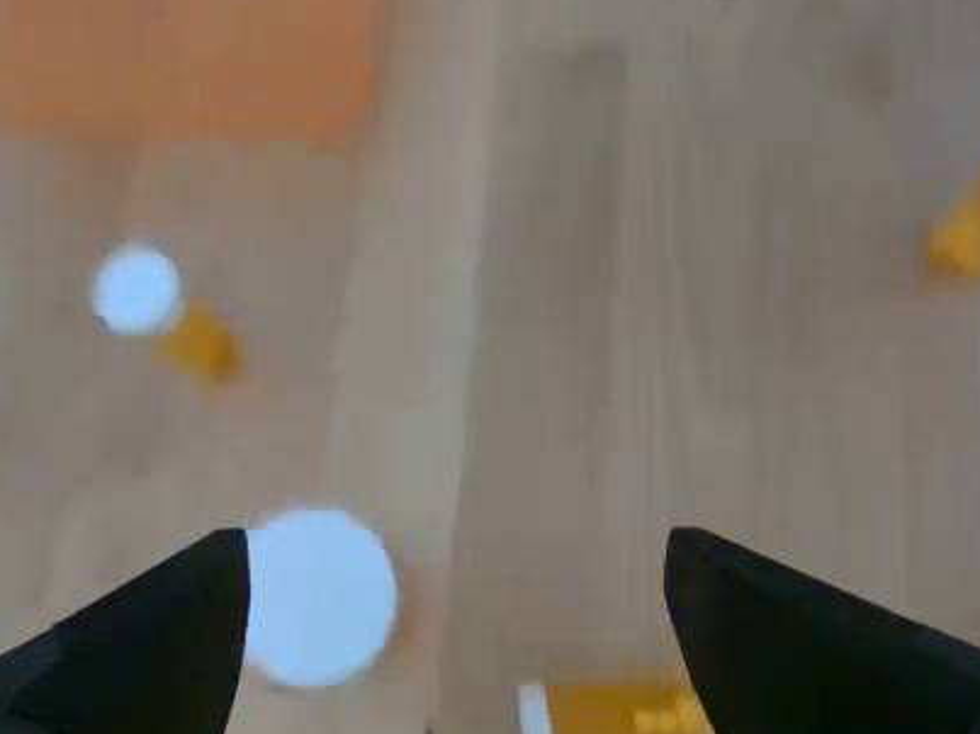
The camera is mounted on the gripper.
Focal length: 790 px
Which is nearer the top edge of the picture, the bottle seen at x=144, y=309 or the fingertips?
the bottle seen at x=144, y=309

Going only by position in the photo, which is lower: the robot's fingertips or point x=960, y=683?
point x=960, y=683

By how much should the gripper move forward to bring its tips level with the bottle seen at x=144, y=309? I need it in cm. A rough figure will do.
13 centimeters

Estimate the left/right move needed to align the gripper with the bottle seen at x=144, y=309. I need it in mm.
82 millimeters to the left

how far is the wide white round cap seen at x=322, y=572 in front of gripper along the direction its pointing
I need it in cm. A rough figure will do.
8 centimeters

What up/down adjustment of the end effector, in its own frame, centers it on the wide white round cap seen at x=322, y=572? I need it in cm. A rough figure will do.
5 centimeters down

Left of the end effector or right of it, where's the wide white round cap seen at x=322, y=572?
left

